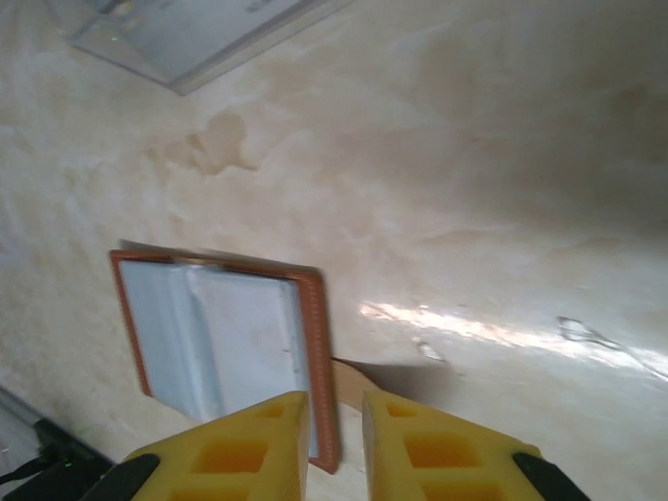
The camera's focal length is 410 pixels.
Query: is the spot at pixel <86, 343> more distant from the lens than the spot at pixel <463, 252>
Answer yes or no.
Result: Yes
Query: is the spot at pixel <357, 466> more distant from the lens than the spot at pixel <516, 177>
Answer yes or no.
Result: Yes
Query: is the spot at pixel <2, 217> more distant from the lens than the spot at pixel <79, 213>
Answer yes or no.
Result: Yes
